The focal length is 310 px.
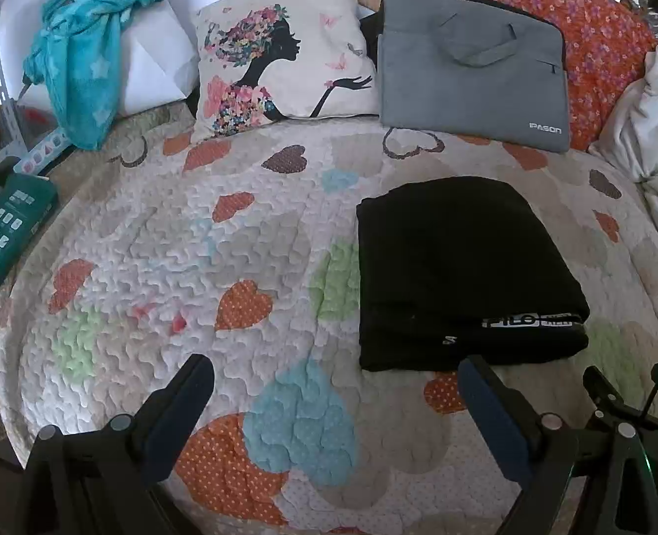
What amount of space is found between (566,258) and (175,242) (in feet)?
1.560

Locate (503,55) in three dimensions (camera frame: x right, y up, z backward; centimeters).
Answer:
(31.3, 38.6, -38.4)

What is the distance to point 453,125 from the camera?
1.522 ft

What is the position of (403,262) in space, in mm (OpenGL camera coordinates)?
(61, 4, -247)

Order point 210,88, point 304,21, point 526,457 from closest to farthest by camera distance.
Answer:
point 526,457 < point 304,21 < point 210,88

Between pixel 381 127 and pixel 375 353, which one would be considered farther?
pixel 381 127

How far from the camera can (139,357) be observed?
0.775 feet

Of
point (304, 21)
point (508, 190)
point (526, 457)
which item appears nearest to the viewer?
point (526, 457)

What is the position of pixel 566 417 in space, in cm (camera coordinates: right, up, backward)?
(18.7, -12.0, -16.4)

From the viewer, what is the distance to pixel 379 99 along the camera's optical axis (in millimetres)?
480

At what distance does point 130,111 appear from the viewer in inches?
21.58

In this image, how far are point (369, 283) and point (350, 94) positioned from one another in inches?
15.56

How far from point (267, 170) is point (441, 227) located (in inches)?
11.47

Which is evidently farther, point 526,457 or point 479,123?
point 479,123

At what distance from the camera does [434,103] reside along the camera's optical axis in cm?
45.7

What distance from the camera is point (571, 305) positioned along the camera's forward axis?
0.192 meters

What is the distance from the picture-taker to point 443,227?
256 mm

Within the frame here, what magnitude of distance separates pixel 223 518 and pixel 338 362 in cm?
15.6

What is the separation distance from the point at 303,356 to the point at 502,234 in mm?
204

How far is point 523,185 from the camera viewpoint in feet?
1.208

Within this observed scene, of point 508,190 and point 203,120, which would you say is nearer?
point 508,190

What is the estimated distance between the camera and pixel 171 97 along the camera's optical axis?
0.582 metres

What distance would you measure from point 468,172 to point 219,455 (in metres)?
0.445
